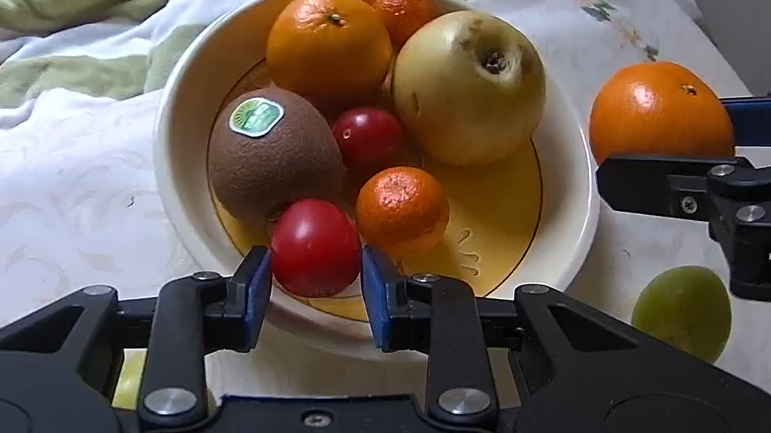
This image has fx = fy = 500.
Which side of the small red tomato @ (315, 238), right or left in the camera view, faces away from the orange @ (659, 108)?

Left

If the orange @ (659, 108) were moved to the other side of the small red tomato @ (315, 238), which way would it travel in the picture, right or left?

Left

